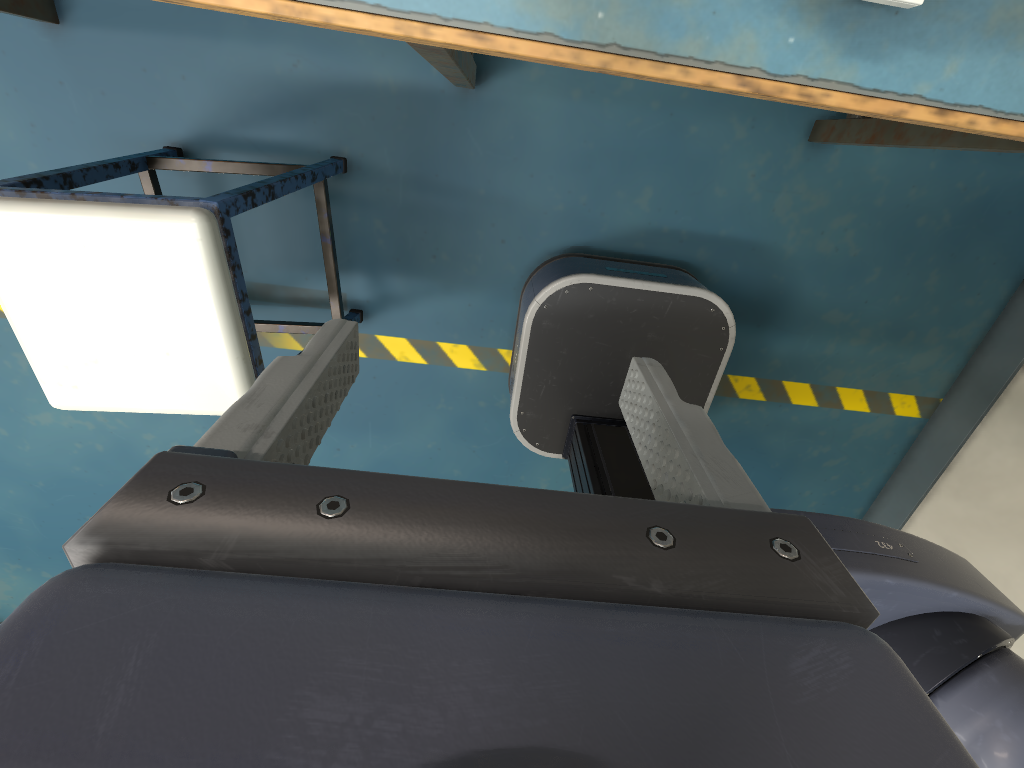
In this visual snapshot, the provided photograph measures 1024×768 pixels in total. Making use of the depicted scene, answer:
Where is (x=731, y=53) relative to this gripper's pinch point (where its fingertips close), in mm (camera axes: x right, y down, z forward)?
(163, -229, 167)

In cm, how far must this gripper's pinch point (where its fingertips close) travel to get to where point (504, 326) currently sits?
111.8

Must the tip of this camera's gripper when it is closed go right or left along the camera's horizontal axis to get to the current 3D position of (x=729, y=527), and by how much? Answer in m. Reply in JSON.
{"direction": "right", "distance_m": 0.042}

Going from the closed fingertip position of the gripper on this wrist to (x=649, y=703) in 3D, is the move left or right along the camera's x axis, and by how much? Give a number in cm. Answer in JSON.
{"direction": "right", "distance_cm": 2.1}

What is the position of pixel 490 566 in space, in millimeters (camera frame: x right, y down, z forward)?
(-3, 25, 64)

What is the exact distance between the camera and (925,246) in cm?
118.5

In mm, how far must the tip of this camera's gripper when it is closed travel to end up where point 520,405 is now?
939

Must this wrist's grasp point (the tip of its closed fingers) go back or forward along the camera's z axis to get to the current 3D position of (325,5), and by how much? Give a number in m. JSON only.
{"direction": "forward", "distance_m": 0.151}

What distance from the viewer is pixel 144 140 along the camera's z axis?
1.040 m

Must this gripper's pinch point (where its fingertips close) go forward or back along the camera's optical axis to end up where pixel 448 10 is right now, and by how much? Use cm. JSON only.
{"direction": "forward", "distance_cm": 15.2}

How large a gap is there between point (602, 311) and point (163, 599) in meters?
0.983

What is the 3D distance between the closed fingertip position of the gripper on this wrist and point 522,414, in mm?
953

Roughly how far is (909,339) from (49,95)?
2.203 m

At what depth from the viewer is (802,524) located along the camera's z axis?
8.0 cm

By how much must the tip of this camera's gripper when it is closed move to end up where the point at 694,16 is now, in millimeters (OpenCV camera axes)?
(132, -247, 156)

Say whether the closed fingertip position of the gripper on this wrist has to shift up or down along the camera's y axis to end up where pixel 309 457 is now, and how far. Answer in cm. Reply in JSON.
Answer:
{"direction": "down", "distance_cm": 2.6}

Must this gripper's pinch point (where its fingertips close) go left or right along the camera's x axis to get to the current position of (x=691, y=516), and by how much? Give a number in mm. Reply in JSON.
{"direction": "right", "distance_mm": 36}

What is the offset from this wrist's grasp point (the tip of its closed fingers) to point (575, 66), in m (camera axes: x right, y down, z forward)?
(0.053, -0.227, 0.177)

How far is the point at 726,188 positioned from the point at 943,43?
0.838 metres

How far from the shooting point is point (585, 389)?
42.60 inches
